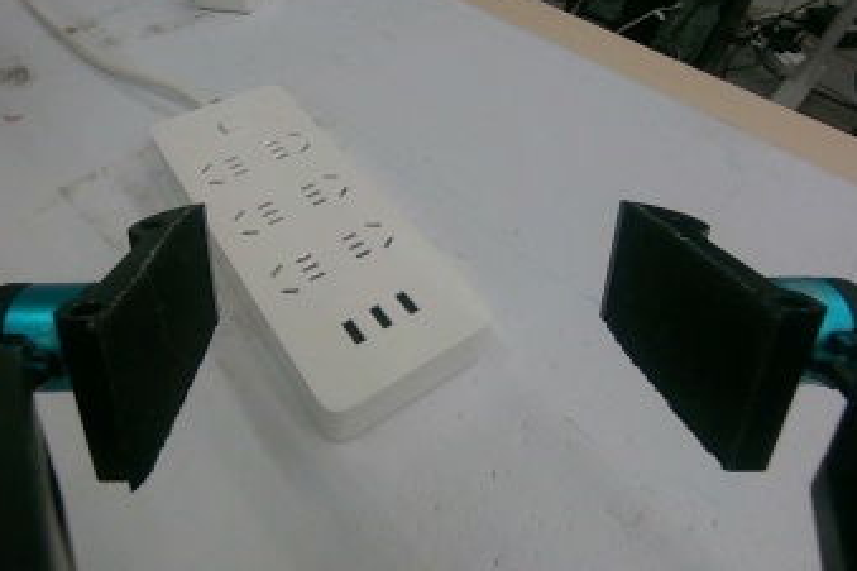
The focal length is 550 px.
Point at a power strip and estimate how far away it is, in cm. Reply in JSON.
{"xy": [372, 317], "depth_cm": 23.4}
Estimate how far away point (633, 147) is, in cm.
35.1
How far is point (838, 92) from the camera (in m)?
1.499
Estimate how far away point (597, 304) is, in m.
0.276
